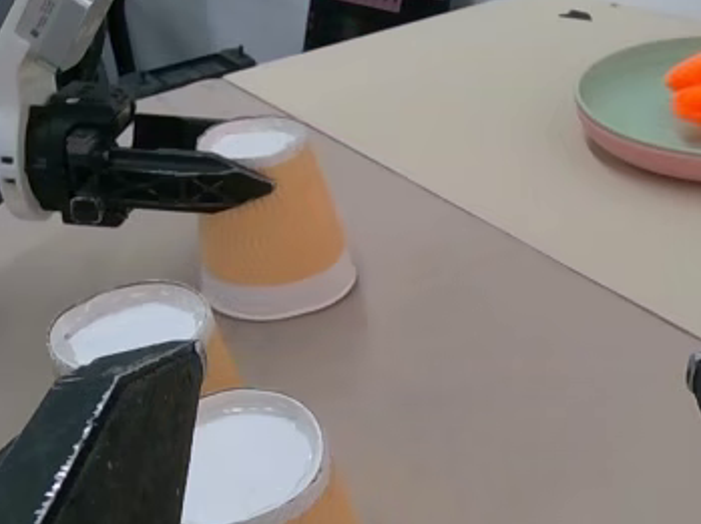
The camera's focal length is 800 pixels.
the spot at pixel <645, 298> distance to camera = 396 mm.
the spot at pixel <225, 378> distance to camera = 270 mm.
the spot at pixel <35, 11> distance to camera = 347 mm.
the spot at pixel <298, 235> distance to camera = 398 mm.
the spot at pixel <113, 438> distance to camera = 71 mm.
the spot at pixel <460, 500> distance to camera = 295 mm.
